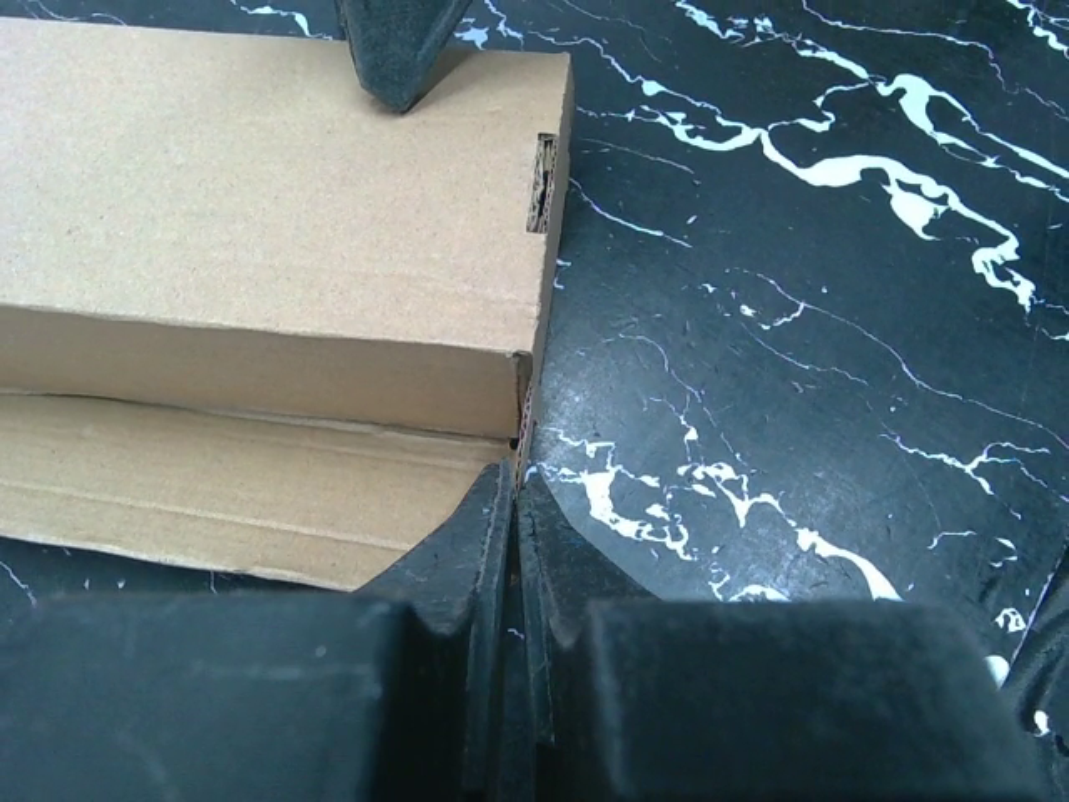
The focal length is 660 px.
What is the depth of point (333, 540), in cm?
16.3
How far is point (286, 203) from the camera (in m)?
0.15
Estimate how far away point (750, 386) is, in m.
0.19
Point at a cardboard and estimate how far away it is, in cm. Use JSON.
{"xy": [276, 284], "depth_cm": 14.1}
